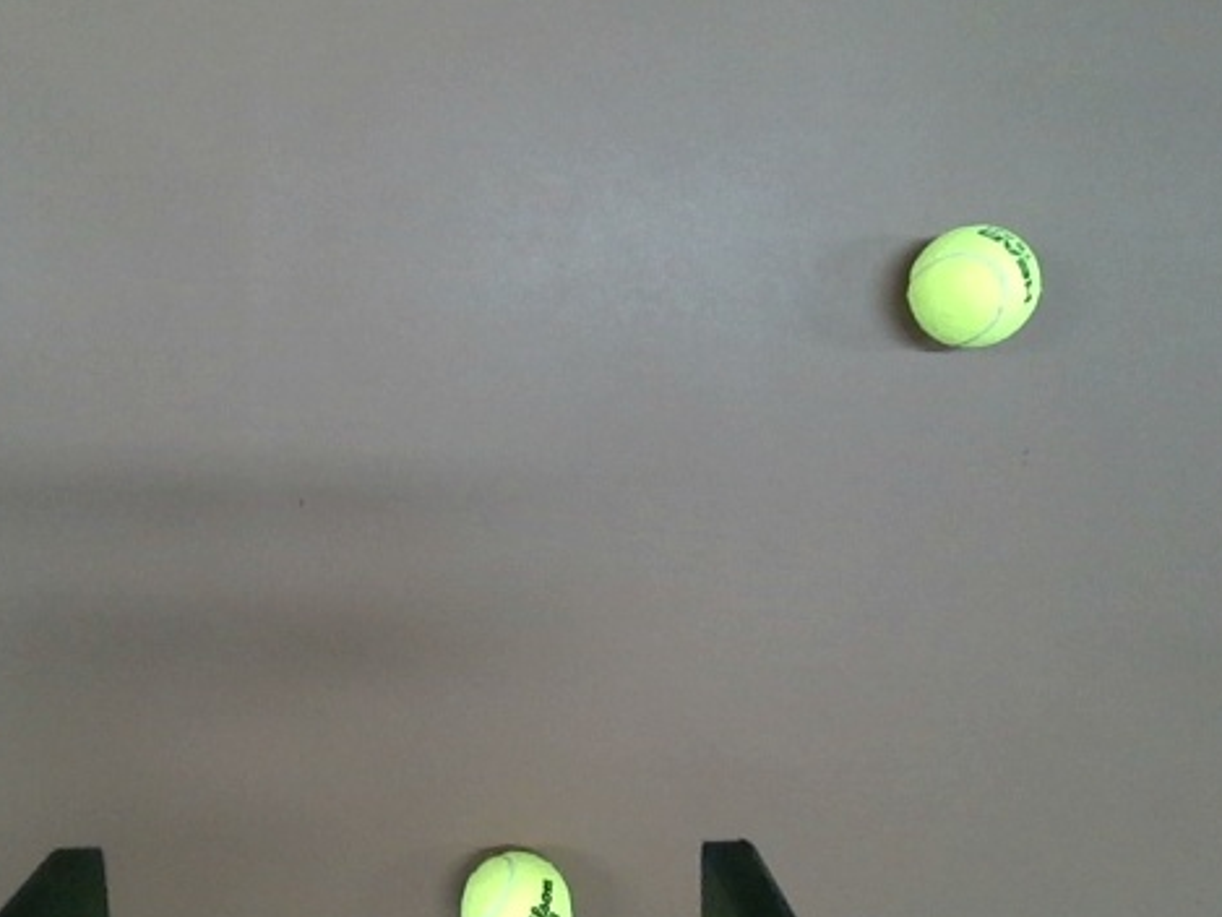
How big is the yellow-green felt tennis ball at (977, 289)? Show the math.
Real size ≈ 6.5 cm
Edges: (931, 243), (1018, 330)
Size in pixels = √((1018 − 931)² + (330 − 243)²) = 123 px
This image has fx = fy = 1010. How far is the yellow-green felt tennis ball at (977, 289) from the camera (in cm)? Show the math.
Depth = focal length × real size ÷ size in pixels = 1010 × 6.5 ÷ 123 = 53.4 cm
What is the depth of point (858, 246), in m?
0.583
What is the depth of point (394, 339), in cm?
59.5
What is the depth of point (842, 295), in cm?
58.7
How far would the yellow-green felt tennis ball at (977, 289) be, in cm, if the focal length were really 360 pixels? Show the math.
Depth = focal length × real size ÷ size in pixels = 360 × 6.5 ÷ 123 = 19.0 cm
